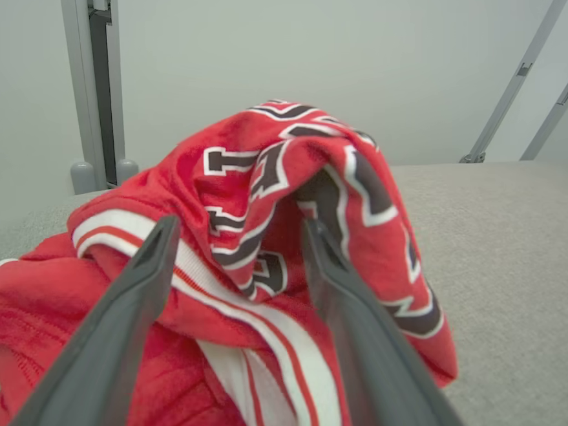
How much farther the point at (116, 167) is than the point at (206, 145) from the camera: 43.5 centimetres.
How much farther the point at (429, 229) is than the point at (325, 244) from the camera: 22.8 centimetres.
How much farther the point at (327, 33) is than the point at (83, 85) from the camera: 14.1 centimetres.
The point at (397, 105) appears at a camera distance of 79.8 centimetres.
